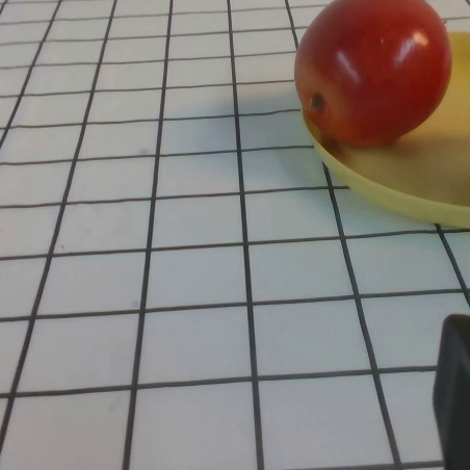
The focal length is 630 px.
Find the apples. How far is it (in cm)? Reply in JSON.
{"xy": [373, 62], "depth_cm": 30.7}
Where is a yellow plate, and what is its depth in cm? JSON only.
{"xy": [418, 174], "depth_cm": 33.9}
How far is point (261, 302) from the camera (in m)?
0.28
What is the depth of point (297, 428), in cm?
23.4
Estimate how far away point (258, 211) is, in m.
0.33
